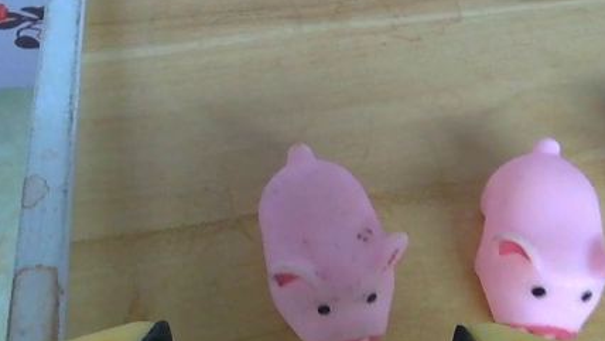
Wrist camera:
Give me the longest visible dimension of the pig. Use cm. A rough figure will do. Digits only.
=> 5
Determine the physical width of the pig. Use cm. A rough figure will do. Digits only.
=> 3
